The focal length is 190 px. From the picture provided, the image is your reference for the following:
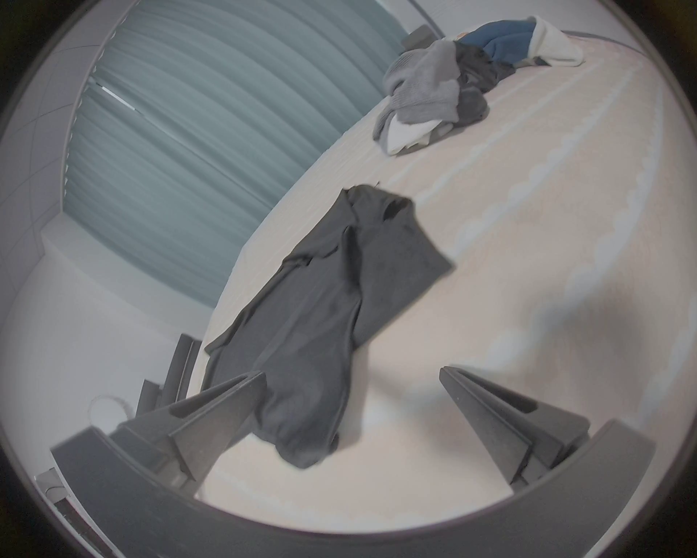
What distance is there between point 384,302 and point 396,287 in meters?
0.01

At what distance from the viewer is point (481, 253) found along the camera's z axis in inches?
4.24

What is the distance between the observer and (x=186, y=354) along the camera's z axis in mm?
1586

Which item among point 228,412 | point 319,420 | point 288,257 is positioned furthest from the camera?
point 288,257

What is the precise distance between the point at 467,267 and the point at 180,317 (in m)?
2.66

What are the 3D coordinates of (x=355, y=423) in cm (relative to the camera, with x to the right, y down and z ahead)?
(0.6, 9.9, 11.0)

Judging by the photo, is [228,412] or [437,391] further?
[437,391]

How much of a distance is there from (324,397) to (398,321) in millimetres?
78

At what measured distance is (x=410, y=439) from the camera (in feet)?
0.27

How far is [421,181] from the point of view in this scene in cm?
18.8

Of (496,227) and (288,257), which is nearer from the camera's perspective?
(496,227)

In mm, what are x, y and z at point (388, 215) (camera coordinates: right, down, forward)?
(41, -64, 181)

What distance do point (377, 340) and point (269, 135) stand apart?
1490mm

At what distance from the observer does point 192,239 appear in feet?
4.75

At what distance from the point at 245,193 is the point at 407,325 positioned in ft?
5.26

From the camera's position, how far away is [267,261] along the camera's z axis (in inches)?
18.92

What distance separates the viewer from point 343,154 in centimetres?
54.6

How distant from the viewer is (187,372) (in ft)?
4.85

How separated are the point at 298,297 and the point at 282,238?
296mm

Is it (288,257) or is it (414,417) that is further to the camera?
(288,257)

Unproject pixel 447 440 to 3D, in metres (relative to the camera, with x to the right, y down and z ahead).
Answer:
(0.052, 0.083, 0.071)

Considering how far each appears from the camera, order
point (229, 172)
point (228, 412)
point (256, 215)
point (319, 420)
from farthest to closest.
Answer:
point (256, 215), point (229, 172), point (319, 420), point (228, 412)

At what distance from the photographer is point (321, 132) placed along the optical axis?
3.573 ft
